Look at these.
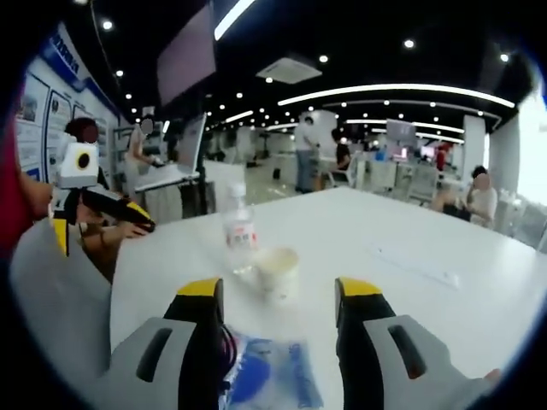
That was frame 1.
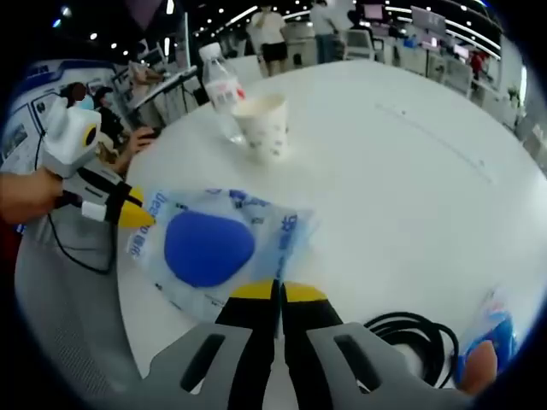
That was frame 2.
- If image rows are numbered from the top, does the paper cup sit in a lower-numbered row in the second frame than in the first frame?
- yes
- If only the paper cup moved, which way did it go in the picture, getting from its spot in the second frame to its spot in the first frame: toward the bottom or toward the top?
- toward the bottom
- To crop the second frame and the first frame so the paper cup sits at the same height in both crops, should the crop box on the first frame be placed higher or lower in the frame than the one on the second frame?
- lower
